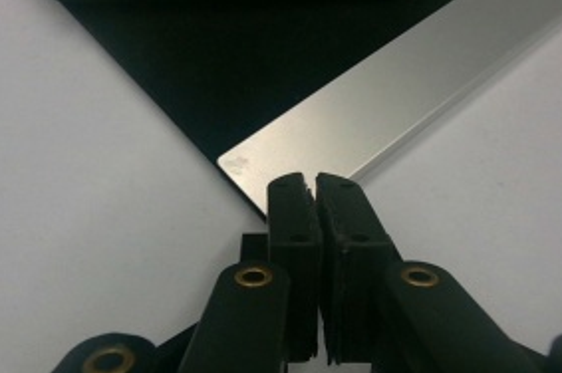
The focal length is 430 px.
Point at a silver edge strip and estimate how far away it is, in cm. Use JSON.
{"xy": [398, 90], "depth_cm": 13.8}
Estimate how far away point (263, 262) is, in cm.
7.8
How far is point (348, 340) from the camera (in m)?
0.081
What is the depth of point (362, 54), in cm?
13.9
